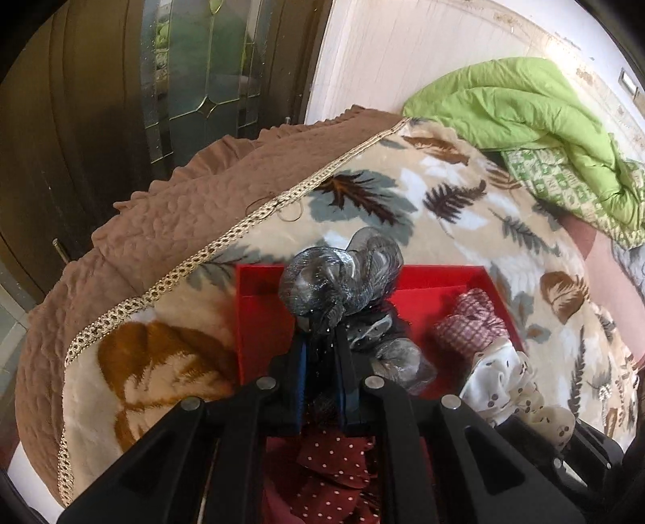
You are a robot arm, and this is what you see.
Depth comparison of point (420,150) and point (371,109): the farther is point (371,109).
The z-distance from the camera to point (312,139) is thirty-three centimetres.
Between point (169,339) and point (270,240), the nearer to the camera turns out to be point (169,339).
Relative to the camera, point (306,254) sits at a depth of thirteen centimetres.
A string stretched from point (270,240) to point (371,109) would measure forty-seven centimetres.
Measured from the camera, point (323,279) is twelve centimetres away.
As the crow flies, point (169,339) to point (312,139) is thirty-three centimetres.
